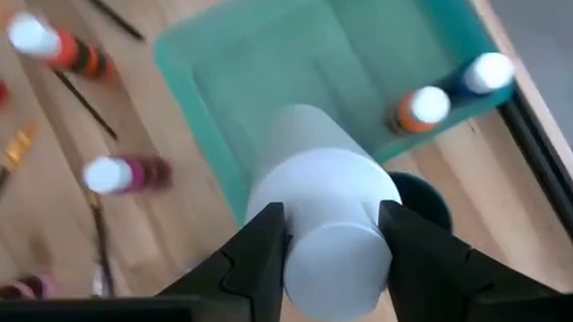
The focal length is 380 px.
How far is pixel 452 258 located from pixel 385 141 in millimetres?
311

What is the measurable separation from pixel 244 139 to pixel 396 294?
1.002ft

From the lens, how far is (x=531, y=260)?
357 mm

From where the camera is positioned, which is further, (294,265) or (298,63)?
(298,63)

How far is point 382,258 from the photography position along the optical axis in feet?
0.29

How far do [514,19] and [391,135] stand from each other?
111.4 cm

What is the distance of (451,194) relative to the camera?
0.36 m

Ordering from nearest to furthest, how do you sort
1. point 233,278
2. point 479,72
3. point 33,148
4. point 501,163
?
point 233,278, point 479,72, point 501,163, point 33,148

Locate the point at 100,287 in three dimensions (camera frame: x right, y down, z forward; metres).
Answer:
(-0.186, 0.127, 0.387)

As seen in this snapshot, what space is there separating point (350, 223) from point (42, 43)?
314 millimetres

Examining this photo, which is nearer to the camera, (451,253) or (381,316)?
(451,253)

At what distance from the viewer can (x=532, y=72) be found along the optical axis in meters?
1.17

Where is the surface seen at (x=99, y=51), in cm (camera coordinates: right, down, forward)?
(-19.3, -11.3, 39.4)

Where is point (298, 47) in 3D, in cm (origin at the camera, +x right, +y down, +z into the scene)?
(1.2, -11.5, 37.8)

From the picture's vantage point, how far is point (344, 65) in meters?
0.37

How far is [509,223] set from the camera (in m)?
0.36

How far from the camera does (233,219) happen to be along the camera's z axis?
0.38 m

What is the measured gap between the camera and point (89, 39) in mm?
396

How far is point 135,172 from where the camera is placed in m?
0.31

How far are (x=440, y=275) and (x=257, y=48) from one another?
1.142 ft

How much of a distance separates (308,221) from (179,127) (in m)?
0.32

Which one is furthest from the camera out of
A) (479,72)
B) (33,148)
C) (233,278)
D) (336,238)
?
(33,148)

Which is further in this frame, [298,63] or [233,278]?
[298,63]
